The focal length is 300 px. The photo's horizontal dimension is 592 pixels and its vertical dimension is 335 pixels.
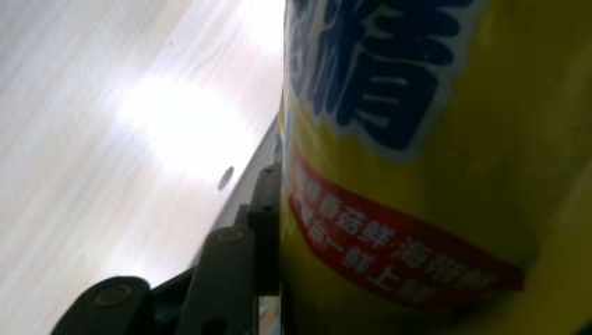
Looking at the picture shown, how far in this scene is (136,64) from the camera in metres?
0.230

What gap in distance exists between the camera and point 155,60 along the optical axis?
24.8cm

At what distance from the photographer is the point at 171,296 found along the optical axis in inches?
2.95

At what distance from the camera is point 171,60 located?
0.875ft

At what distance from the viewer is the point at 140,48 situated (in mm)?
227

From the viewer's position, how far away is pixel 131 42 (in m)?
0.217

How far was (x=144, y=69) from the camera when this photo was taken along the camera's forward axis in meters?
0.241

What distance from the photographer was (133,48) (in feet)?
0.722

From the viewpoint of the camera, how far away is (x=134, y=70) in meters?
0.232
